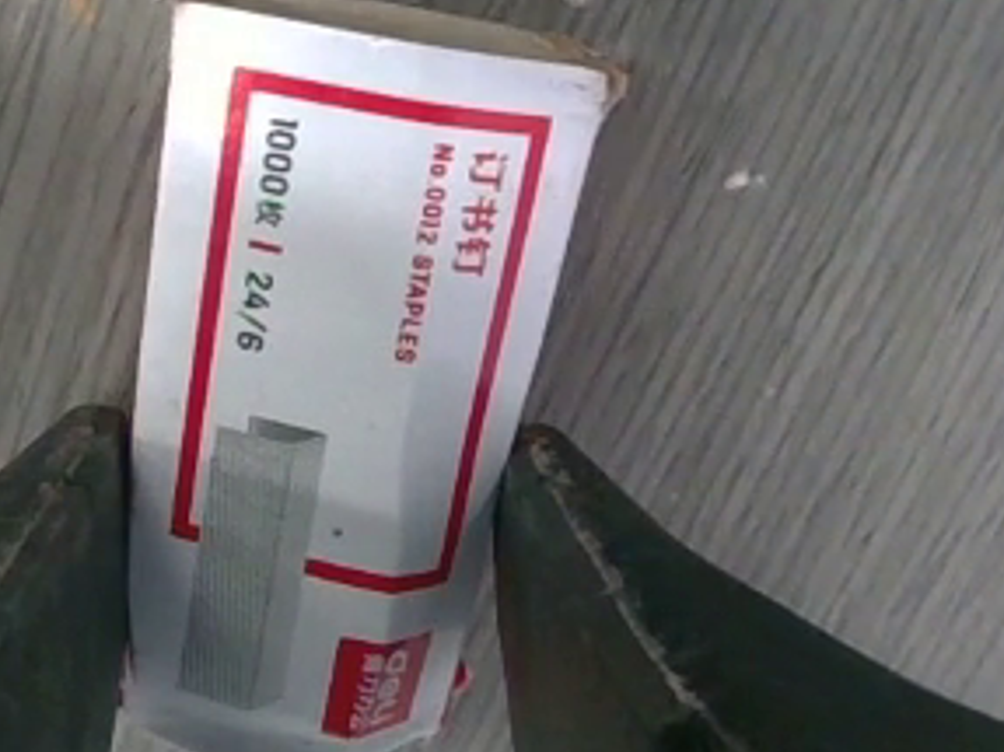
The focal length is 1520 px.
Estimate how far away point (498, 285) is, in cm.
12.5
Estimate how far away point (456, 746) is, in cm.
16.4
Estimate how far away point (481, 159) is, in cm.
12.1
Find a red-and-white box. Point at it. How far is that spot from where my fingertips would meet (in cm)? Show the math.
Where the fingertips would meet: at (308, 458), depth ≈ 14.9 cm
Red-and-white box: at (383, 131), depth ≈ 12.0 cm
Ahead = object depth - fingertip depth = 12.0 - 14.9 = -2.9 cm
Right of the fingertips ≈ 0.7 cm
Down from the fingertips ≈ -2.9 cm
Straight-line distance = √(ahead² + right² + down²) = √((-2.9)² + 0.7² + (-2.9)²) = 4.2 cm
